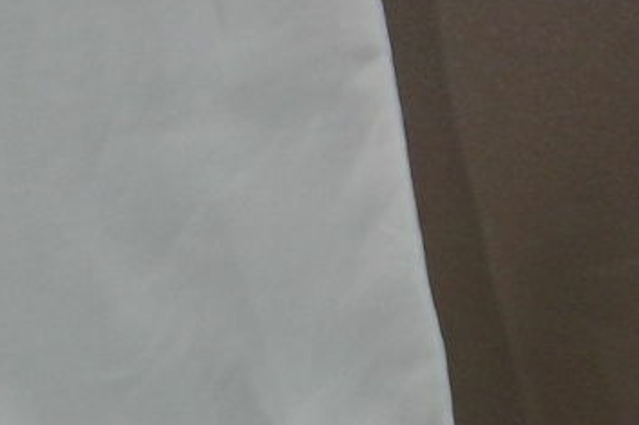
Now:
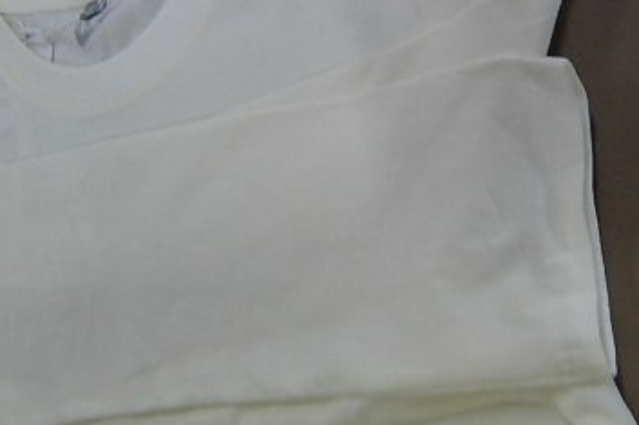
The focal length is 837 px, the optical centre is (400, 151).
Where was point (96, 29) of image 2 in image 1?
out of view
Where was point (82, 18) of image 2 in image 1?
out of view
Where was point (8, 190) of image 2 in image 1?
out of view
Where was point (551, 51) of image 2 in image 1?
out of view
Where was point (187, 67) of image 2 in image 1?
out of view
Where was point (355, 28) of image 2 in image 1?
out of view
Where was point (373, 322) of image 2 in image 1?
out of view
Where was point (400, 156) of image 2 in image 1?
out of view
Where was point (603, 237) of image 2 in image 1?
out of view
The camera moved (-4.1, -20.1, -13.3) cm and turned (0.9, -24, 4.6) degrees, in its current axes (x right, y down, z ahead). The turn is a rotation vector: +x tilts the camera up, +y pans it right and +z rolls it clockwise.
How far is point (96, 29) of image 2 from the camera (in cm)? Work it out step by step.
Match in image 1: out of view, so can't triangulate
Depth: about 43.4 cm
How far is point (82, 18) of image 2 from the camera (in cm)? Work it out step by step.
Match in image 1: out of view, so can't triangulate
Depth: about 43.8 cm
